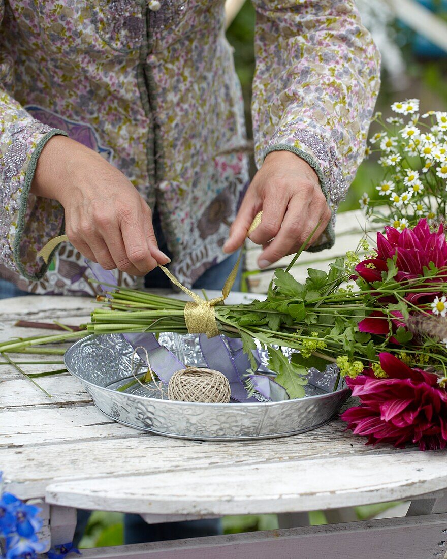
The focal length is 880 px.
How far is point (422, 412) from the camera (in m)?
0.91
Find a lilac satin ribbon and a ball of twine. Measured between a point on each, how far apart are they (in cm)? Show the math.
Lilac satin ribbon: pixel (208, 350), depth ≈ 106.8 cm
Ball of twine: pixel (199, 386), depth ≈ 98.1 cm
Gap in the image plane ≈ 3.5 cm
Depth gap = 106.8 - 98.1 = 8.7 cm
Distance = √(gap in the image plane² + depth gap²) = √(3.5² + 8.7²) = 9.4 cm
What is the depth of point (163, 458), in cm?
91.0
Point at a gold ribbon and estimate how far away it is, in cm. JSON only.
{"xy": [195, 307], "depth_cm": 106.0}
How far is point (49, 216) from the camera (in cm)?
132.6
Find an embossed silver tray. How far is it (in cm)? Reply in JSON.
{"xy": [185, 415], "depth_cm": 92.5}
